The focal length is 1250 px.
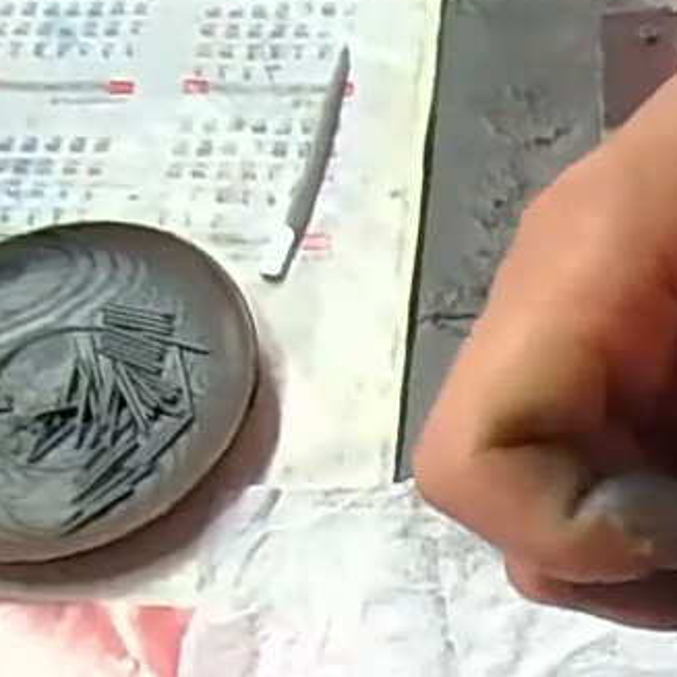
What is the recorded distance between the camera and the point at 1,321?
1.328 ft

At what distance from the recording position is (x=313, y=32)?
1.580 feet

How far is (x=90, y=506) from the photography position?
35.9 cm

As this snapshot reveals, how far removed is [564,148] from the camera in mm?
433

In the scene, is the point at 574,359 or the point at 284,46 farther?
the point at 284,46

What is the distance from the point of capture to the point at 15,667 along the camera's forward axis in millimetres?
342

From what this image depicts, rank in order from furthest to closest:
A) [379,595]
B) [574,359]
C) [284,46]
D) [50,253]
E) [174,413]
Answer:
[284,46] → [50,253] → [174,413] → [379,595] → [574,359]

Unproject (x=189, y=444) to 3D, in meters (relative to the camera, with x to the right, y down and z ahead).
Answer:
(-0.043, 0.031, 0.366)

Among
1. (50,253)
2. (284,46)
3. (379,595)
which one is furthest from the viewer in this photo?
(284,46)

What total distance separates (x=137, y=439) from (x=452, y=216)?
12.8 cm

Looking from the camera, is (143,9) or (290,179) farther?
(143,9)

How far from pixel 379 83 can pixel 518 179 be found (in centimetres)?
7.0

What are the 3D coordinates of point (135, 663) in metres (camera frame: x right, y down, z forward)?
(-0.055, 0.088, 0.338)

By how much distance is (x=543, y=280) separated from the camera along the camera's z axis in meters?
0.172

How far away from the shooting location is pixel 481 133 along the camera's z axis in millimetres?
438

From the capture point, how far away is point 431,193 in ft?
1.377

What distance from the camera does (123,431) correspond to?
374 mm

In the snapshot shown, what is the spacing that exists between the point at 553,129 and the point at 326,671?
0.691 feet

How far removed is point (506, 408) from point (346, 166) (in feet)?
0.901

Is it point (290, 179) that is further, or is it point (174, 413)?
point (290, 179)

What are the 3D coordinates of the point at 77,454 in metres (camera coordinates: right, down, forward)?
(-0.077, 0.035, 0.375)

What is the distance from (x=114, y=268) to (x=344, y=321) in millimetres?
78

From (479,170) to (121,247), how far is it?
4.83 inches
